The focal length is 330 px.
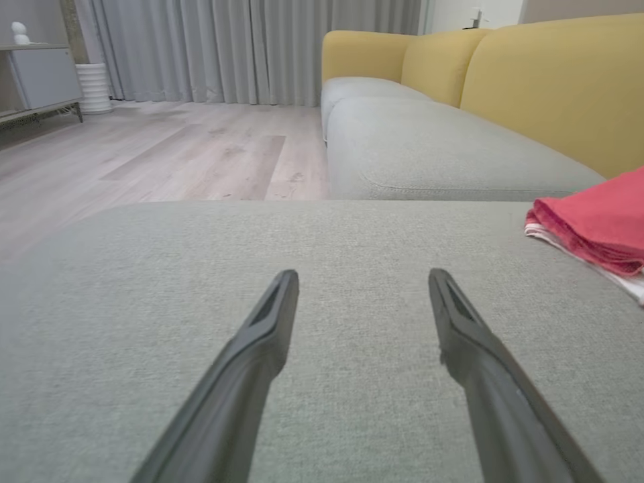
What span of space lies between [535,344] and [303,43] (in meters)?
3.61

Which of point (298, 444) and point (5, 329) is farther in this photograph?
point (5, 329)

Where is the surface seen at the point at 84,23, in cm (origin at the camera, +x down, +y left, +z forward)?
(-186.2, 201.5, 299.4)

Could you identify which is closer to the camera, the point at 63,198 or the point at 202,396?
the point at 202,396

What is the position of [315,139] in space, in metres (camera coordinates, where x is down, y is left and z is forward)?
(-0.666, 0.037, 2.200)

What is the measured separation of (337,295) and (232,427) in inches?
6.62

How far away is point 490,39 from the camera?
1.25 metres

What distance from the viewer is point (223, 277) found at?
253 millimetres

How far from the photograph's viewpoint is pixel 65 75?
7.495ft

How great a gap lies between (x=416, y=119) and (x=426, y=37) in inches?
60.66

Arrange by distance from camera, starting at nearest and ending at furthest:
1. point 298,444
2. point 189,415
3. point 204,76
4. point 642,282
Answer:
point 189,415
point 298,444
point 642,282
point 204,76

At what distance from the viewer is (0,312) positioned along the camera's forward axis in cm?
23.5

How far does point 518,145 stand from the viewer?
727mm

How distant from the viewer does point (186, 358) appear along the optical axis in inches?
7.40

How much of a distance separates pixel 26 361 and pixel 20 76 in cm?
251.6

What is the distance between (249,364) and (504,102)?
133.3cm

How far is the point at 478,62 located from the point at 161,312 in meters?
1.54

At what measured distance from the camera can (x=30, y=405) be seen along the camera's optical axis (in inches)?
6.66

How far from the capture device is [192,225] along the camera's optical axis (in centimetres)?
34.0

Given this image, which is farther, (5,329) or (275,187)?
(275,187)

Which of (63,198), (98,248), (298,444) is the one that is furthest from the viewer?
(63,198)

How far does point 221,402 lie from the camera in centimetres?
6.3

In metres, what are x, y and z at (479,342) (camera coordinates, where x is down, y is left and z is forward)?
(0.023, -0.036, 0.070)
